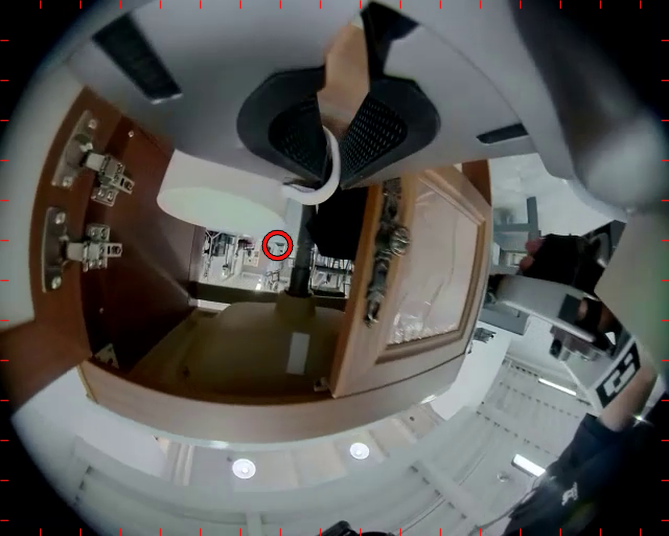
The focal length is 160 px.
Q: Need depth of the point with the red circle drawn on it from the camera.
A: 13.8 ft
